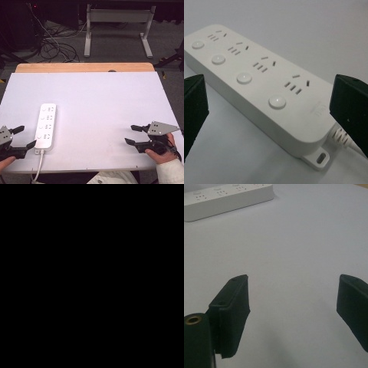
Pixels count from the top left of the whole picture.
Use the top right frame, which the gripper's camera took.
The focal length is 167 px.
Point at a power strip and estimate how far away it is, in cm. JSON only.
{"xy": [256, 80], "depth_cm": 16.2}
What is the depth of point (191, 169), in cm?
14.0
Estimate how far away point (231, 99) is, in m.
0.177
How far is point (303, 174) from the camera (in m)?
0.134
